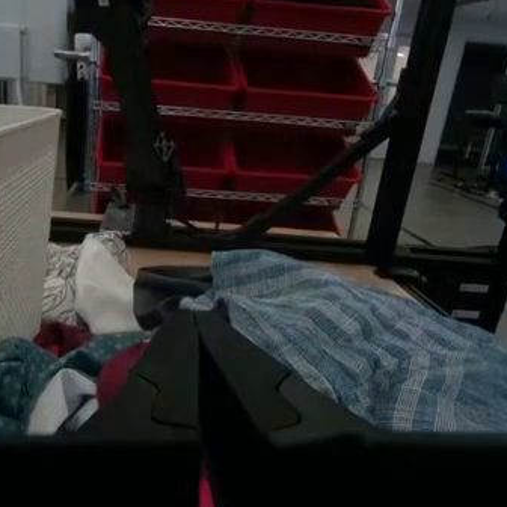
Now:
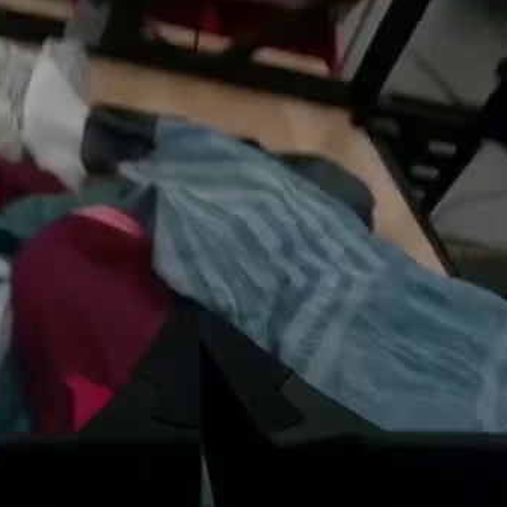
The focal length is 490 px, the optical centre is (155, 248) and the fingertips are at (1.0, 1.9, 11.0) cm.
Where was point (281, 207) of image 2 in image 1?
[350, 297]
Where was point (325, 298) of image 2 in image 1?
[421, 375]
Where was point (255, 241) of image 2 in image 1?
[334, 326]
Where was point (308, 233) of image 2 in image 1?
[383, 318]
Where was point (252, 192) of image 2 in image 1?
[318, 289]
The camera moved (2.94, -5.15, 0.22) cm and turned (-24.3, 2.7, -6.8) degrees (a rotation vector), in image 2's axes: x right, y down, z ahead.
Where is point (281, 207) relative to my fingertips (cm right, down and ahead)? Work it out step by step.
Match in image 1: (350, 297)
Lens distortion: small
Without the rotation = (350, 297) rotated by (24.3, -2.7, 6.8) degrees = (336, 107)
Parallax in y = 107 − 207 = -100 px
Pixels from centre = 107 − 248 = -141 px
Depth = (focal length × move down − pixels from centre × move ahead) ÷ parallax = (490 × (-5.15) − (-141) × 0.22) ÷ (-100) = (-2523.5 − (-31.02)) ÷ (-100) = -2492.48 ÷ (-100) = 24.9 cm
Right of the camera = (x − centre x) × depth ÷ focal length = (281 − 155) × 24.9 ÷ 490 = 6.4 cm
Down from the camera = (y − centre y) × depth ÷ focal length = (207 − 248) × 24.9 ÷ 490 = -2.1 cm
Offset = (right, down, depth) − fingertips = (6.4, -2.1, 24.9) − (1.0, 1.9, 11.0) = (5.4, -4.0, 13.9) cm
Between the fingers? no
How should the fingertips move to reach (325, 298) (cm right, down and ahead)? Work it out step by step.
Match in image 1: (421, 375)
Lens distortion: small
Without the rotation = (421, 375) rotated by (24.3, -2.7, 6.8) degrees = (381, 191)
Parallax in y = 191 − 298 = -107 px
Pixels from centre = 191 − 248 = -57 px
Depth = (focal length × move down − pixels from centre × move ahead) ÷ parallax = (490 × (-5.15) − (-57) × 0.22) ÷ (-107) = (-2523.5 − (-12.54)) ÷ (-107) = -2510.96 ÷ (-107) = 23.5 cm
Right of the camera = (x − centre x) × depth ÷ focal length = (325 − 155) × 23.5 ÷ 490 = 8.2 cm
Down from the camera = (y − centre y) × depth ÷ focal length = (298 − 248) × 23.5 ÷ 490 = 2.4 cm
Offset = (right, down, depth) − fingertips = (8.2, 2.4, 23.5) − (1.0, 1.9, 11.0) = (7.2, 0.5, 12.5) cm
Between the fingers? no
